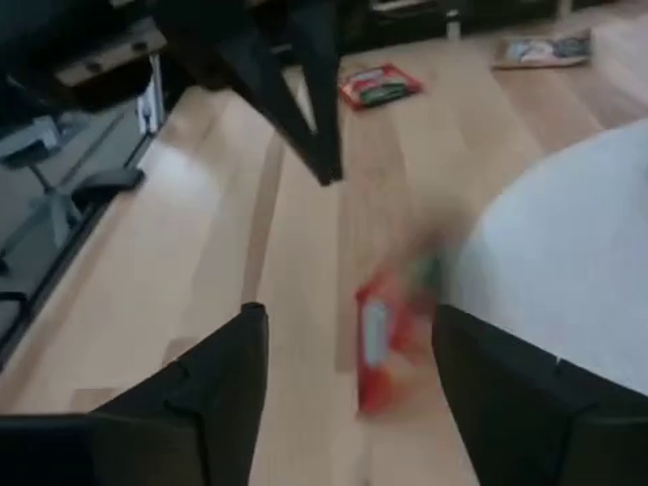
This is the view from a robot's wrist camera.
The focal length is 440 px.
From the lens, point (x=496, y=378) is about 7.7cm away.
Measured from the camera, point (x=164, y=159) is 38.1cm away.
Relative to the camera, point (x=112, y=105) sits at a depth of 19.7cm.
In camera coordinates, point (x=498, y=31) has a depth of 44.4cm.
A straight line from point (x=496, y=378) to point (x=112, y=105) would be 19.5cm long.
